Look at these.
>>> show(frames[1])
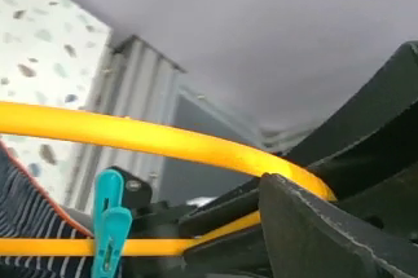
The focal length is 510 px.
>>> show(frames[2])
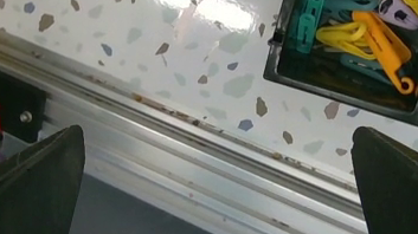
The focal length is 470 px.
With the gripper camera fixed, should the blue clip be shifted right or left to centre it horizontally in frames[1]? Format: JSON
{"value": "right"}
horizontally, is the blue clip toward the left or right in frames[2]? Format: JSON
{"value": "right"}
